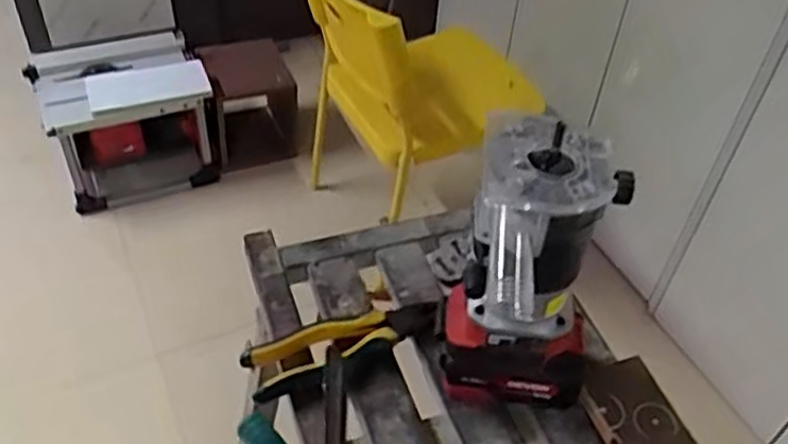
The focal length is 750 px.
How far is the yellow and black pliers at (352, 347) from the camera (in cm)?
66.7
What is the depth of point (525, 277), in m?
0.531
